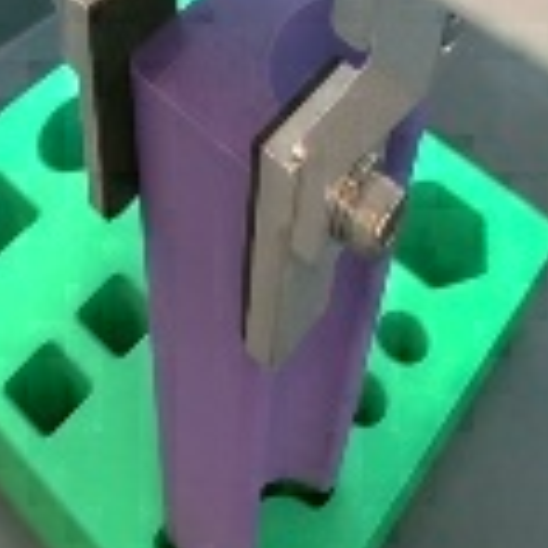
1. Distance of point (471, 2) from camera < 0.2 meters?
Yes
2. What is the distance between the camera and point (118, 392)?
Around 0.272 meters
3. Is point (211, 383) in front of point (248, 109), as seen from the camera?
No
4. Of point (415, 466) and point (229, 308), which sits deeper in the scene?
Point (415, 466)
